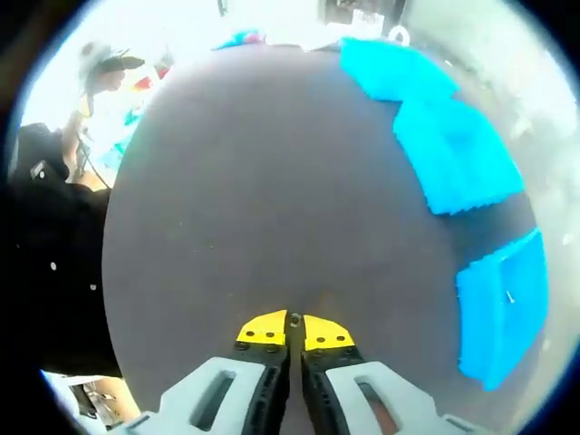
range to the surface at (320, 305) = 12.2 centimeters
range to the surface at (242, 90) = 19.6 centimeters
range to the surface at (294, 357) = 10.9 centimeters
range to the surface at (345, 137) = 16.8 centimeters
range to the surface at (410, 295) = 12.2 centimeters
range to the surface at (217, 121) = 17.7 centimeters
